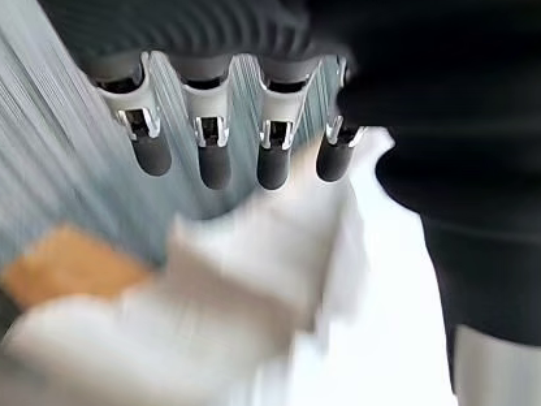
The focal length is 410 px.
What's the distance to the point at column 128, row 90 from the camera position, in centimeters? No need to be exact.
=> 13 cm.
Is the separation between the point at column 158, row 186 and the camera under 100 cm?
=> Yes.
What distance is there between the point at column 466, row 257 and the point at column 349, row 109, in centimeters? No need to be exact.
=> 3 cm.
What's the depth of the point at column 50, row 11 in this frame, in centimeters? No need to be exact.
=> 8 cm.
What's the depth to the point at column 268, row 21, in centimeters? No need to be exact.
=> 7 cm.
Looking at this photo, what's the depth of the point at column 466, row 257, in centimeters? No need to be exact.
=> 7 cm.
The point at column 427, row 221 — depth, in centimeters? No need to be exact.
=> 7 cm.
dist the point at column 128, row 90 to the point at column 427, row 221, in centimeters? No need to be exact.
=> 10 cm.
